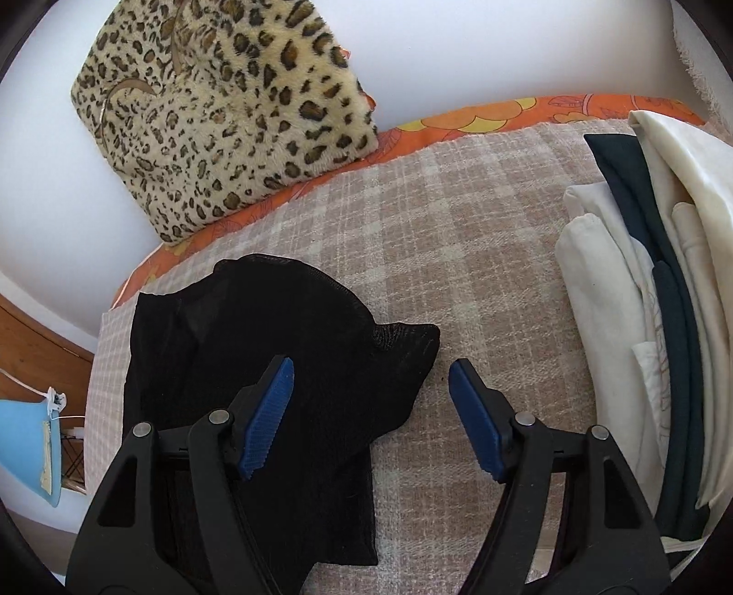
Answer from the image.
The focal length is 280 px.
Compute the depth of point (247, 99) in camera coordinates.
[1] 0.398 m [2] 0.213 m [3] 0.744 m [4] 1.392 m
[2]
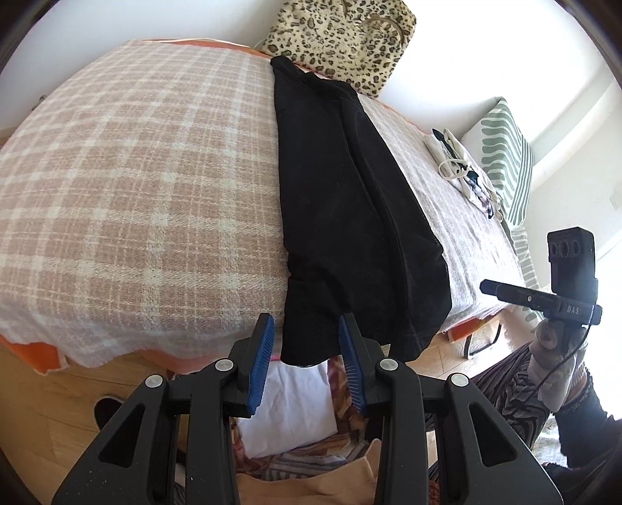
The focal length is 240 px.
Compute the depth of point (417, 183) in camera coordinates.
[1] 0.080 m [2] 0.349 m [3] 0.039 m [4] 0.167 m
[2]
